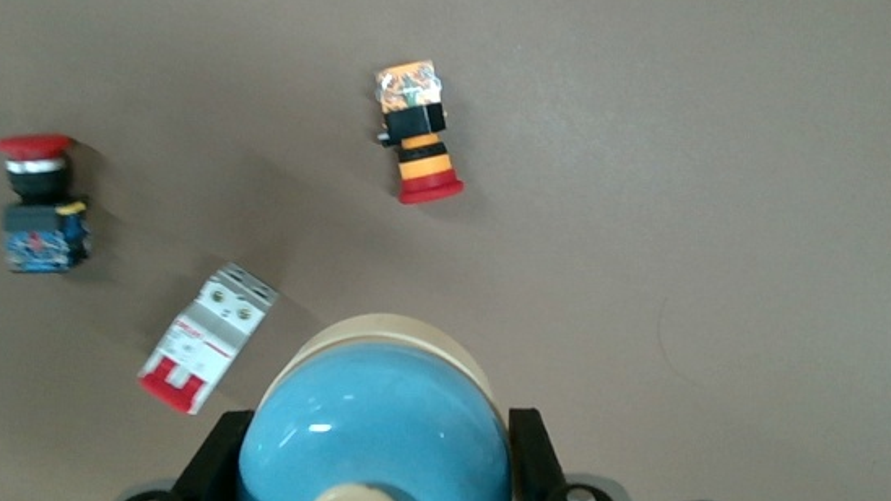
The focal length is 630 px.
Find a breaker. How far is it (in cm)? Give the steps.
Pixel: (205, 337)
Edges: (161, 401), (249, 274)
Apparent span = √((249 − 161)² + (401 − 274)²) = 155 px
Real span ≈ 8.4 cm
Depth = focal length × real span ÷ apparent span = 630 × 8.4 ÷ 155 = 34.1 cm
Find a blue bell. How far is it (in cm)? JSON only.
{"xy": [376, 462], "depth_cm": 11.6}
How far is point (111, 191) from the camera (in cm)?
37.9
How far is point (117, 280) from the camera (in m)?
0.389
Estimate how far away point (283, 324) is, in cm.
39.4
